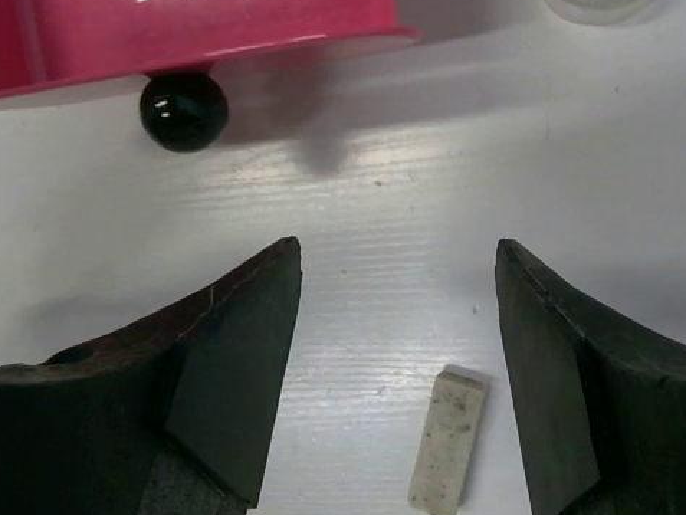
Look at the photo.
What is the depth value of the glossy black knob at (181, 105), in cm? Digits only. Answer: 19.3
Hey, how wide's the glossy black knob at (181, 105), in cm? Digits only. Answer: 2.9
